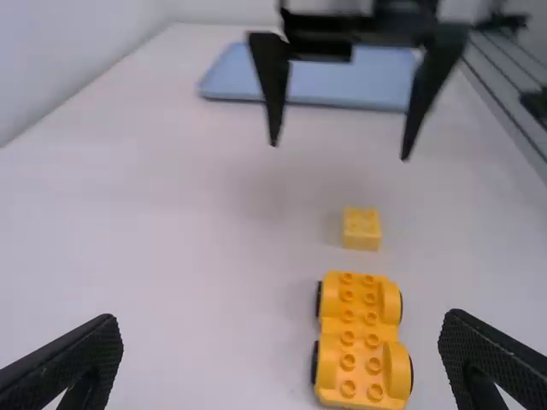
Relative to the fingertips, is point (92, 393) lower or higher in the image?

Point (92, 393) is lower in the image.

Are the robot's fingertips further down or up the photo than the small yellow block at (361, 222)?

In the photo, the robot's fingertips appear further down.

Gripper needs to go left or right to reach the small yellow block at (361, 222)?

Easy: right.

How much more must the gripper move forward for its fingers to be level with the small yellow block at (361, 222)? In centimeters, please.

I'd say 20.1 cm.

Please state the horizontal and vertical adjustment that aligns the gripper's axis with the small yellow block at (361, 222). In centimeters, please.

It's 7.4 cm to the right and 7.5 cm down.

